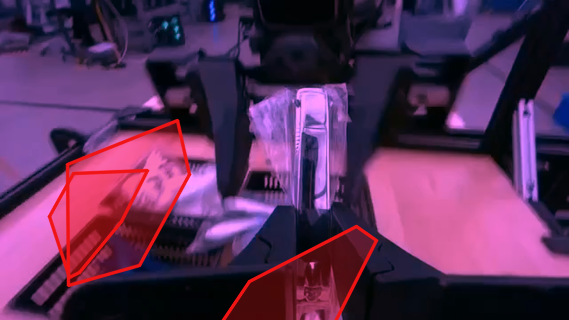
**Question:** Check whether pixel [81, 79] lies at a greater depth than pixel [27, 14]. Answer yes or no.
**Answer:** No

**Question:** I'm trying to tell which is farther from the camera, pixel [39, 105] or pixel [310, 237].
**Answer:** Pixel [39, 105]

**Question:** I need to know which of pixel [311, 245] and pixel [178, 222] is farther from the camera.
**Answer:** Pixel [178, 222]

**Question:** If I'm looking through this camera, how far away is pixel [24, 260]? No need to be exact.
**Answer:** 33 cm

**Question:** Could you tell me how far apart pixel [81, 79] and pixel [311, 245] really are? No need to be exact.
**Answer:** 423 cm

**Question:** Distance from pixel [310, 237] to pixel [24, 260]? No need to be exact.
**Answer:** 40 cm

